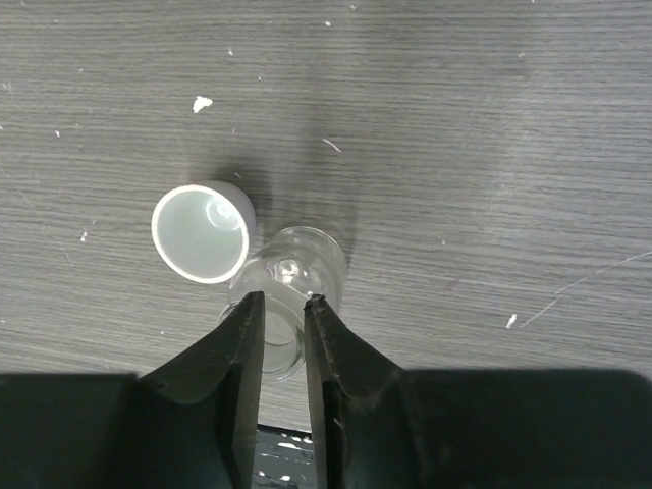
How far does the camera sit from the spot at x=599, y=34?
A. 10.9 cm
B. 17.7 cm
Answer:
B
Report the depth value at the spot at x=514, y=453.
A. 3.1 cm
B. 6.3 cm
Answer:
A
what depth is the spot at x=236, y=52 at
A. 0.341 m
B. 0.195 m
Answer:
B
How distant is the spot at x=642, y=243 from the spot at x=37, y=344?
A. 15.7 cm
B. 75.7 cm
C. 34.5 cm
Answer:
C
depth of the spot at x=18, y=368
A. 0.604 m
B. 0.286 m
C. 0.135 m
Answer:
B
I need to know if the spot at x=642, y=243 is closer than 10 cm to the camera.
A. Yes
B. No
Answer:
B
